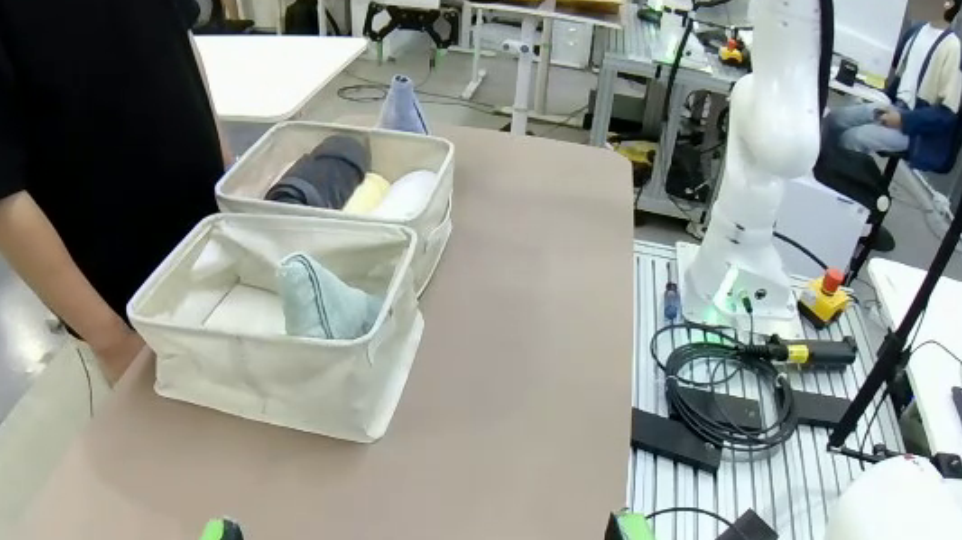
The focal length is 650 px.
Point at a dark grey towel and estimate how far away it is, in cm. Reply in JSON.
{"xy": [325, 177], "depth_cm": 81.9}
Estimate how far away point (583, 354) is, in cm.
78.3
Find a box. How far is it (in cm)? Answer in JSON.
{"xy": [305, 389], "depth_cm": 64.5}
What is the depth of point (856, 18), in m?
2.055
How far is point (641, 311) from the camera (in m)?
1.077
